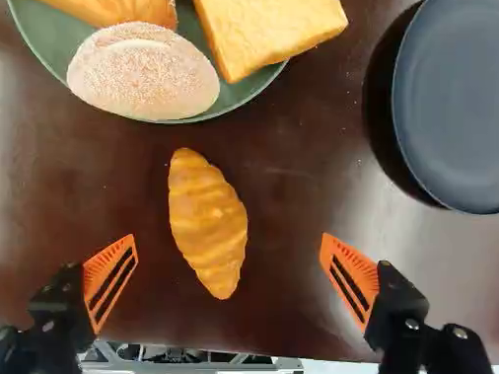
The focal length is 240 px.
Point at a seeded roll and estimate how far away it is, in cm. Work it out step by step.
Location: (143, 71)
Opposite edges: (132, 118), (159, 27)
Apparent size = sqrt((159 - 132)^2 + (118 - 27)^2) = 95 px
Real size ≈ 6.4 cm
Distance = focal length * real size / apparent size = 240 * 6.4 / 95 = 16.2 cm
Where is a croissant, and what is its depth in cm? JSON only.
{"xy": [209, 223], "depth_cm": 19.5}
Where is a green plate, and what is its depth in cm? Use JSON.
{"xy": [248, 94], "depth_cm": 21.4}
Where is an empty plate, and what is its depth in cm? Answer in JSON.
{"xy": [470, 94], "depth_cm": 25.1}
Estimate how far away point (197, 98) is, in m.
0.184
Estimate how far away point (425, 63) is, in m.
0.239
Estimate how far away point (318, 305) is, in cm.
26.6
